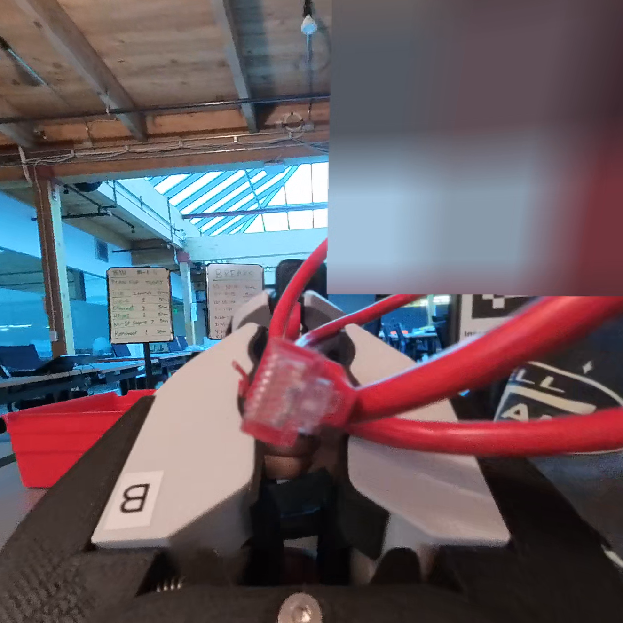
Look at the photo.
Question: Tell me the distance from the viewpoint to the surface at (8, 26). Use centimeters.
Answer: 322.7 cm

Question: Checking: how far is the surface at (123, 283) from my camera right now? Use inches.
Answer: 63.2 in

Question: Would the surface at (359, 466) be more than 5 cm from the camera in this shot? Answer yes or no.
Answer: yes

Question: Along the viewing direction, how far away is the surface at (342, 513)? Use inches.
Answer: 2.9 in

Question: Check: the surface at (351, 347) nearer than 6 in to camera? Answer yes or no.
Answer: yes

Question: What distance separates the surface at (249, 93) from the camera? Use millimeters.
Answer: 3909 mm

